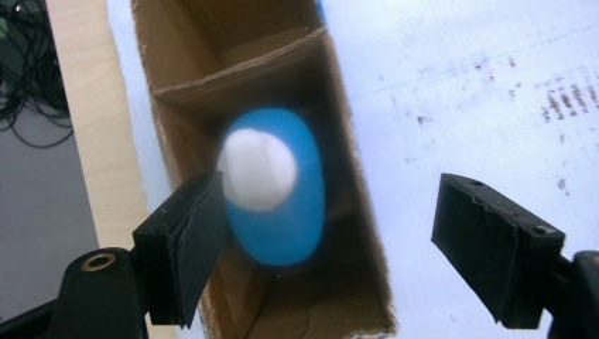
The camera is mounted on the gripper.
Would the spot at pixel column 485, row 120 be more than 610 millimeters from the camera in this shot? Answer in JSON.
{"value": false}
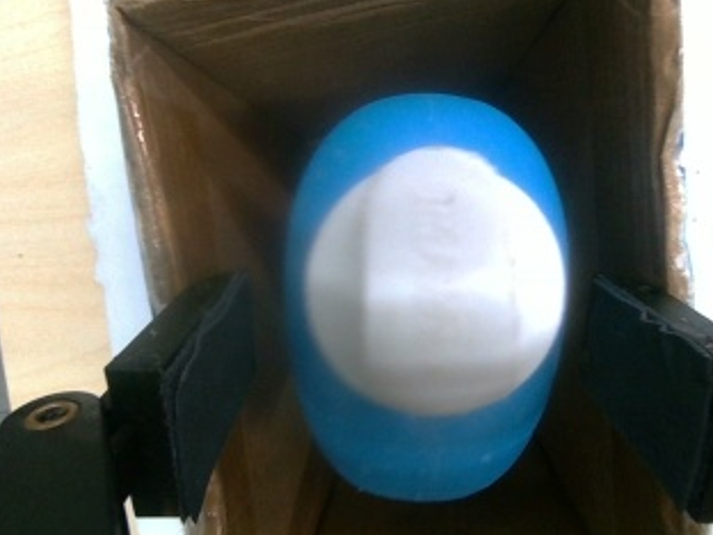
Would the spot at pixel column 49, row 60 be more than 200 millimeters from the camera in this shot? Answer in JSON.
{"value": true}
